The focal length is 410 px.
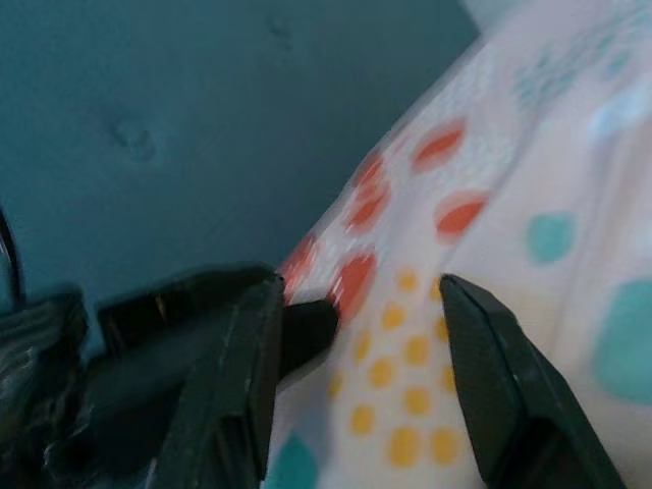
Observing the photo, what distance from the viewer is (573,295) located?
9.7 cm

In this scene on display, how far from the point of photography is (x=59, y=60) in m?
0.31

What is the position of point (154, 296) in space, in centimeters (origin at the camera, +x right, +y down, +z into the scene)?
(-6.0, 2.0, 14.1)

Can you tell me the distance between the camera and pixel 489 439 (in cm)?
7.8

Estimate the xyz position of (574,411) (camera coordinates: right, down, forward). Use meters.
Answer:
(0.041, 0.029, 0.068)

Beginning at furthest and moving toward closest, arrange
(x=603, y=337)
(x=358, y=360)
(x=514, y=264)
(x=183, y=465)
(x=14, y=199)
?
(x=14, y=199) > (x=358, y=360) > (x=514, y=264) > (x=603, y=337) > (x=183, y=465)

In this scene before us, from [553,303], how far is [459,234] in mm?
38

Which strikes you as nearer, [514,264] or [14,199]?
[514,264]

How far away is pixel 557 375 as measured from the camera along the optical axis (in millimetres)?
74

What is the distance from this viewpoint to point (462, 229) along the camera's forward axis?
0.434 ft

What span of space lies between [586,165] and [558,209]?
0.01m

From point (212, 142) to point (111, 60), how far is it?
0.331 feet

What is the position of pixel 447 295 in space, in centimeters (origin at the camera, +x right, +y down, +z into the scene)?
(2.9, 1.4, 10.0)

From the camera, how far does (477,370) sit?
0.274ft

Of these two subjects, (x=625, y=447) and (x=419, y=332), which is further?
(x=419, y=332)

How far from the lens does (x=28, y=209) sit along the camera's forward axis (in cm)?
27.4

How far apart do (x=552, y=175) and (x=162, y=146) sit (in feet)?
1.01

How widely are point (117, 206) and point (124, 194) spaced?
11 mm

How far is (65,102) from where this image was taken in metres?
0.30

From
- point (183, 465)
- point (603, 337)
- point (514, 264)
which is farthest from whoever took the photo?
point (514, 264)

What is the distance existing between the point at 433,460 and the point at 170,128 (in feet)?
1.08

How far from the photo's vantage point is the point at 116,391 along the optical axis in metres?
0.09

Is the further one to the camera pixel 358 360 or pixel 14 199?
pixel 14 199
